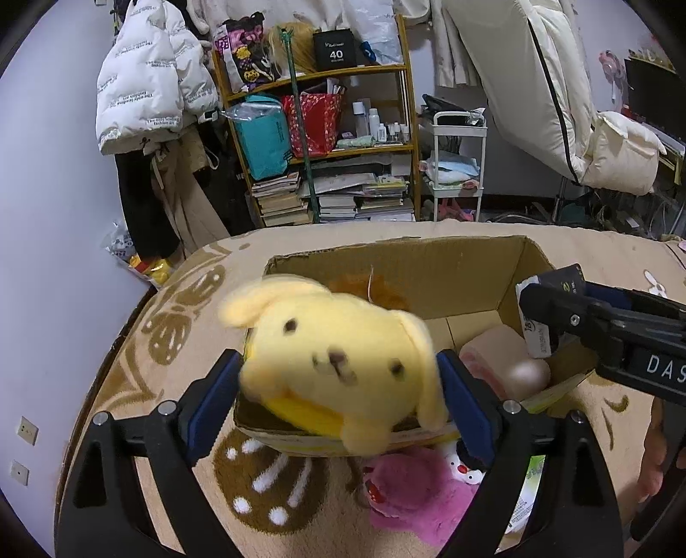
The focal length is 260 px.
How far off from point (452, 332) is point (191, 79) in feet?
3.247

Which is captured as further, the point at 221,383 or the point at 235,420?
the point at 235,420

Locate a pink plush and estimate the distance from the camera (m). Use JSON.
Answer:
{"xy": [412, 494], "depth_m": 0.129}

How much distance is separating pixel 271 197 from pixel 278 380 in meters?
1.018

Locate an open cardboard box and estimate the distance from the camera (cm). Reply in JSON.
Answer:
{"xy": [386, 253], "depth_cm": 21.8}

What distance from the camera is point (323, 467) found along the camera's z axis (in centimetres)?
18.7

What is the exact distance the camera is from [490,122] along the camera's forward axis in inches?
38.44

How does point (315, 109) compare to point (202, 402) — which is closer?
point (202, 402)

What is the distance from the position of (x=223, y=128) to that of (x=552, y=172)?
5.752 feet

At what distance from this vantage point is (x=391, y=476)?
13.9 cm

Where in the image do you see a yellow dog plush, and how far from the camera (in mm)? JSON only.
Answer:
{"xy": [339, 365], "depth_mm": 90}

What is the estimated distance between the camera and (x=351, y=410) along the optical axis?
0.090 meters

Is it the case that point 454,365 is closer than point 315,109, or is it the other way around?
point 454,365

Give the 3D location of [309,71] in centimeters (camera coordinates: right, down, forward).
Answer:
(-10.9, -77.0, 75.3)

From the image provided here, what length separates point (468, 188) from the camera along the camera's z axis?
31.83 inches

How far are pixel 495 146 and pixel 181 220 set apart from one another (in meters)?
1.523

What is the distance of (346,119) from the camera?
0.952m

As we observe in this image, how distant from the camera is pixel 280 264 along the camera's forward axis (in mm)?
220

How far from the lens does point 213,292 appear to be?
1.251 ft

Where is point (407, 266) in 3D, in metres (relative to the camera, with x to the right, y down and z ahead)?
(0.060, -0.012, 0.227)
